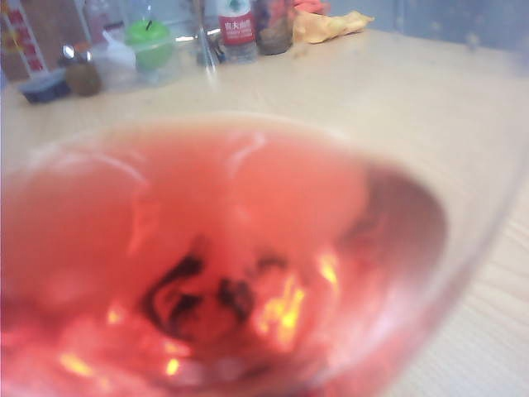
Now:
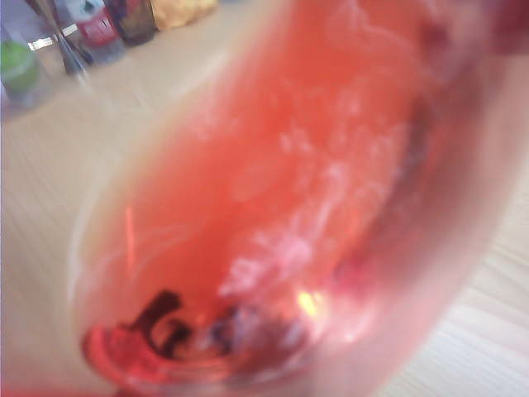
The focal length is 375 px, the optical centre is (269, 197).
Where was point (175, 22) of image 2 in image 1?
[313, 38]
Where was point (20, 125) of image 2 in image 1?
[141, 96]
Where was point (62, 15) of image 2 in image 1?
[208, 8]
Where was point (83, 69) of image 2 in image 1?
[213, 64]
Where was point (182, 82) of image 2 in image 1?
[300, 86]
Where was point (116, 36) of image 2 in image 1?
[252, 39]
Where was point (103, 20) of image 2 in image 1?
[245, 19]
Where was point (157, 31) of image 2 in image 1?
[291, 45]
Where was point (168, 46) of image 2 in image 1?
[296, 58]
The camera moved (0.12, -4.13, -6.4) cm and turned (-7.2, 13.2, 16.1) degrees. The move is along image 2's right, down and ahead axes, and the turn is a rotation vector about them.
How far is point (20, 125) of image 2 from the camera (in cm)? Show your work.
Match in image 1: (141, 96)
Lens distortion: small
Without the rotation = (141, 96) rotated by (7.2, -13.2, -16.1) degrees = (-8, 88)
Shift in y = 88 − 125 = -37 px
Pixels from centre = 88 − 197 = -109 px
Depth = (focal length × move down − pixels from centre × move ahead) / shift = (375 × (-4.13) − (-109) × (-6.4)) / (-37) = (-1548.75 − 697.6) / (-37) = -2246.35 / (-37) = 60.7 cm
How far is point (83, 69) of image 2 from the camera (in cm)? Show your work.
Match in image 1: (213, 64)
Lens distortion: small
Without the rotation = (213, 64) rotated by (7.2, -13.2, -16.1) degrees = (67, 33)
Shift in y = 33 − 69 = -36 px
Pixels from centre = 33 − 197 = -164 px
Depth = (focal length × move down − pixels from centre × move ahead) / shift = (375 × (-4.13) − (-164) × (-6.4)) / (-36) = (-1548.75 − 1049.6) / (-36) = -2598.35 / (-36) = 72.2 cm
